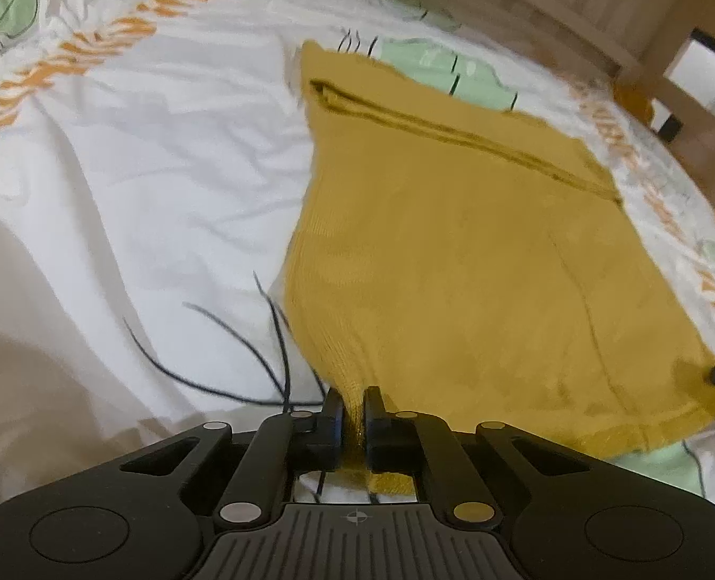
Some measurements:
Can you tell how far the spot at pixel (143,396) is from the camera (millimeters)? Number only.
121
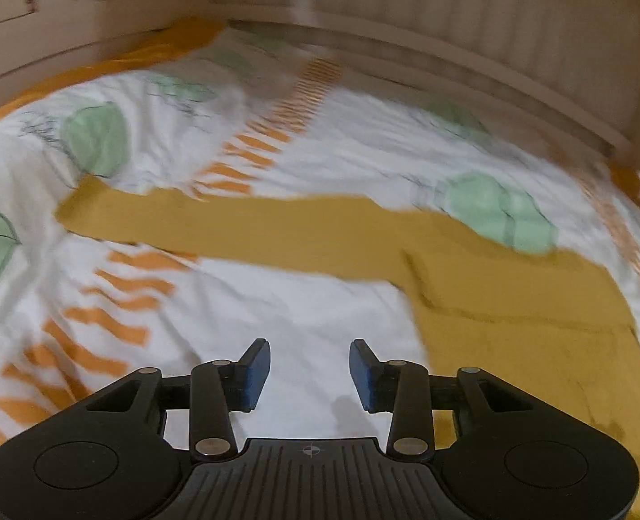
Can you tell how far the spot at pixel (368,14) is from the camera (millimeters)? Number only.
912
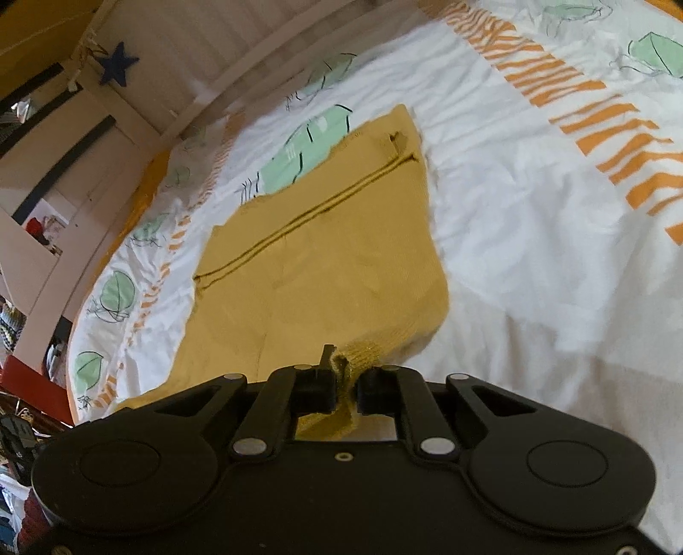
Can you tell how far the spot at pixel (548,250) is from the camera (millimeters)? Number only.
165
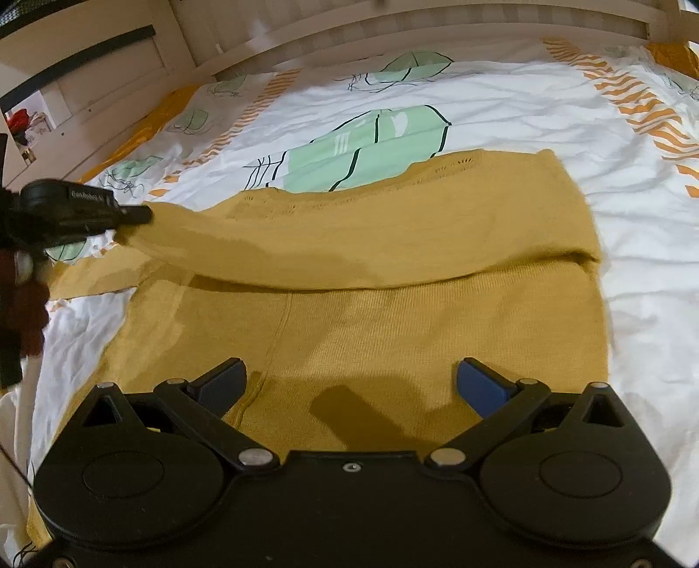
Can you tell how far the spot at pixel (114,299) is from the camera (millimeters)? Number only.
300
